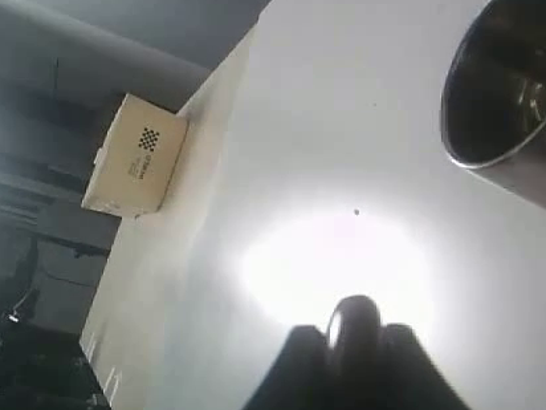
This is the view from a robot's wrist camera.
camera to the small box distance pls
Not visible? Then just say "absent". Approximately 60 inches
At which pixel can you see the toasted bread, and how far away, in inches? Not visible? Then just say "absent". absent
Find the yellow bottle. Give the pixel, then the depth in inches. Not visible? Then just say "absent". absent
